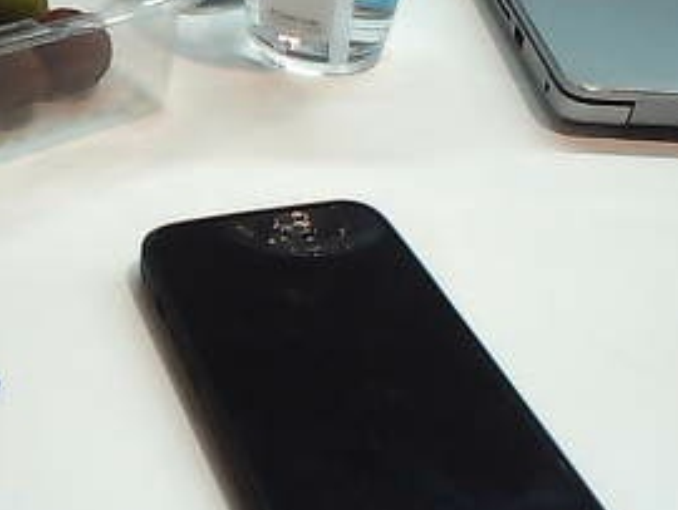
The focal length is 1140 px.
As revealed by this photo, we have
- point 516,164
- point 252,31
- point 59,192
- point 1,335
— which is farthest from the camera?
point 252,31

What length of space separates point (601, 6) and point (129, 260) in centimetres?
26.1

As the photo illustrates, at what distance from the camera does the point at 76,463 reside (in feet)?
0.922

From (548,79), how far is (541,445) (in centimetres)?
19.9

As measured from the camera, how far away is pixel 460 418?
0.983 ft

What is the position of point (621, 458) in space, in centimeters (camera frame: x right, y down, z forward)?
(7.5, 5.4, 31.1)

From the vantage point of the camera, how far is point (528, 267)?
374 millimetres

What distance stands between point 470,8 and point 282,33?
0.120 metres

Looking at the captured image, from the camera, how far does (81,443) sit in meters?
0.287

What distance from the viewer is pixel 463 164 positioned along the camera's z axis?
1.377 ft

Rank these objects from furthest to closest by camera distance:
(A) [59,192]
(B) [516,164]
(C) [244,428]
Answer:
(B) [516,164]
(A) [59,192]
(C) [244,428]

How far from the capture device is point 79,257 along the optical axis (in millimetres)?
345

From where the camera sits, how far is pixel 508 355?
33.8cm

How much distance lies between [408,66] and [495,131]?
0.056 metres

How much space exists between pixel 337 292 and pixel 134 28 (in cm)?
12.1

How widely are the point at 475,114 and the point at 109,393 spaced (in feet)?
0.689

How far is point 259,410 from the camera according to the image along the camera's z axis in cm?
29.2

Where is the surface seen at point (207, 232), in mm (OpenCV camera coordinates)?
(-40, -7, 346)

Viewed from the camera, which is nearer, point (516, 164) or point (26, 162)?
point (26, 162)

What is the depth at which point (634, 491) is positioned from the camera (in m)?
0.303

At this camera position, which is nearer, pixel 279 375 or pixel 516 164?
pixel 279 375

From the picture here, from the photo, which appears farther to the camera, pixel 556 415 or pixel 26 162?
pixel 26 162

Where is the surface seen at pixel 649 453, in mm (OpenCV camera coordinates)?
(83, 53, 314)
